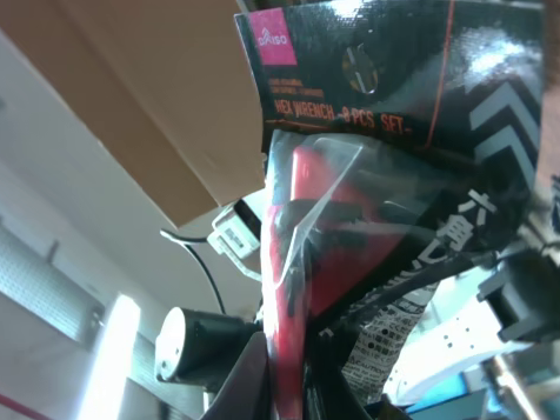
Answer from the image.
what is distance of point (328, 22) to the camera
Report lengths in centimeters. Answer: 9.7
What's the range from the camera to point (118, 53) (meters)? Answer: 0.818
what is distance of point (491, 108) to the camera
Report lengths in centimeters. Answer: 10.2
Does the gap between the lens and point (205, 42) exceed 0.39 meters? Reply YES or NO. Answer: YES
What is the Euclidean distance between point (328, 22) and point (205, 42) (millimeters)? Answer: 817
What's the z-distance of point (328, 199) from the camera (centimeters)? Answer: 9.1
